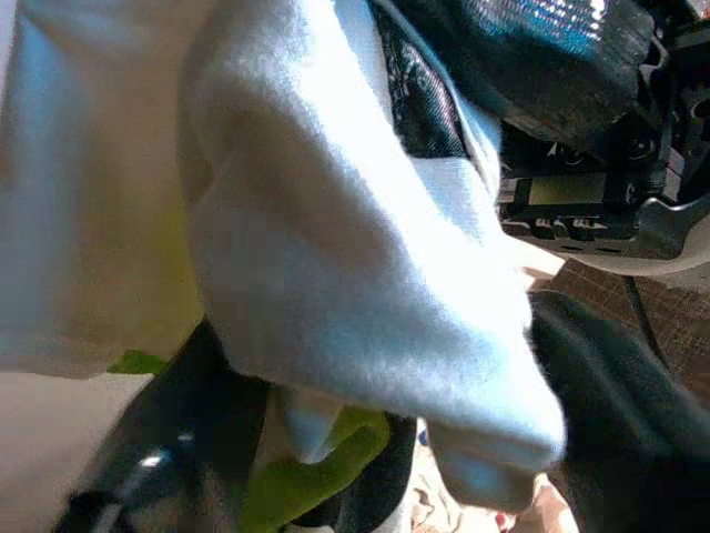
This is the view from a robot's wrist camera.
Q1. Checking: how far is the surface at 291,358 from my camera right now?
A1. Approx. 6.0 centimetres

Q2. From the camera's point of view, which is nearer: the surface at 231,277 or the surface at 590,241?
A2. The surface at 231,277

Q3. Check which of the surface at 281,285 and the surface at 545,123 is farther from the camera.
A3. The surface at 545,123

